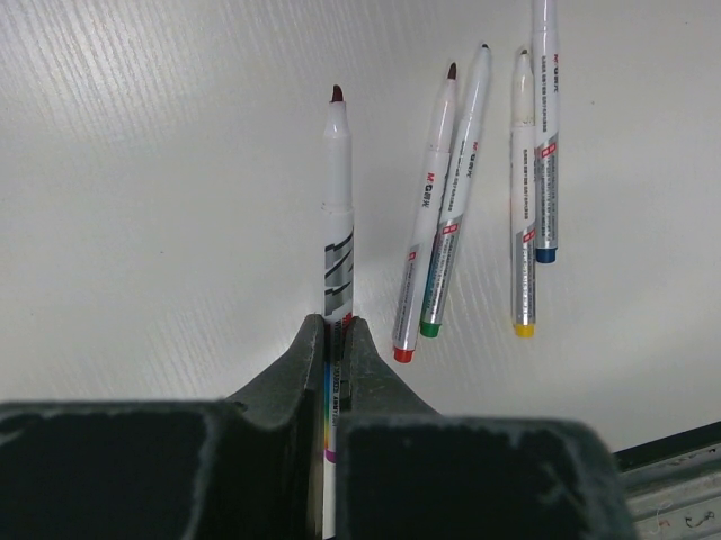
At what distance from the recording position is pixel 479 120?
190 millimetres

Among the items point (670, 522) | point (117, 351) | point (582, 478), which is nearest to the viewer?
point (582, 478)

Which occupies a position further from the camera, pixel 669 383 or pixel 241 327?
pixel 669 383

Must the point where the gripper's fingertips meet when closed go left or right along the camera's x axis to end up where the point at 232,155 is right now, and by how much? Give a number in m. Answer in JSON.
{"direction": "left", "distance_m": 0.054}

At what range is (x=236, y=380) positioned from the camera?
21.3 cm

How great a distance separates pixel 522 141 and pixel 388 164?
60 millimetres

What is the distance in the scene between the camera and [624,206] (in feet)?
0.690

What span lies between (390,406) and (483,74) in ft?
0.519

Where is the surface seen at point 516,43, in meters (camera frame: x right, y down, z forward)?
(0.067, -0.097, 0.185)

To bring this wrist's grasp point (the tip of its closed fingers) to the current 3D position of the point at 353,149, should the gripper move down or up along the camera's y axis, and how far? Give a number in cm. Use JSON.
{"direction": "up", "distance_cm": 7.2}

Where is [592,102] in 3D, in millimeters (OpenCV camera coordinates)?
(104, -76, 195)

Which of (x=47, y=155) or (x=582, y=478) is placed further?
(x=47, y=155)

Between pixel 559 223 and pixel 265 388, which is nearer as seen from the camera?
pixel 265 388

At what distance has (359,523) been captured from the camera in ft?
0.097

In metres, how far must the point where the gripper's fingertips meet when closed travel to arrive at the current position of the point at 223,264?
0.081

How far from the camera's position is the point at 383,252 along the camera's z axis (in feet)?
0.668

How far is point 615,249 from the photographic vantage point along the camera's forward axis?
0.216m

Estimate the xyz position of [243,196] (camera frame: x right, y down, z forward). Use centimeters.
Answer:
(-5.0, -3.3, 19.0)

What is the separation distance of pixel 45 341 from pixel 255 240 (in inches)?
4.20

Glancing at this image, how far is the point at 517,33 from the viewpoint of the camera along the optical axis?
0.184 metres

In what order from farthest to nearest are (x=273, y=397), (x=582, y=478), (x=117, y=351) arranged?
(x=117, y=351), (x=273, y=397), (x=582, y=478)

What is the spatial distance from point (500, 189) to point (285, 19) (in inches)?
4.58

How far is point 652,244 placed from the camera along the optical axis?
218 millimetres

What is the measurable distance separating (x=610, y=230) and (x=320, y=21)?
163 millimetres

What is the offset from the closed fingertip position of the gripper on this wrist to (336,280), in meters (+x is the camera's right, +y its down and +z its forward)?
(-0.008, -0.016, -0.015)

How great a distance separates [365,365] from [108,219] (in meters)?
0.144

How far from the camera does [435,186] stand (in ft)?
0.638
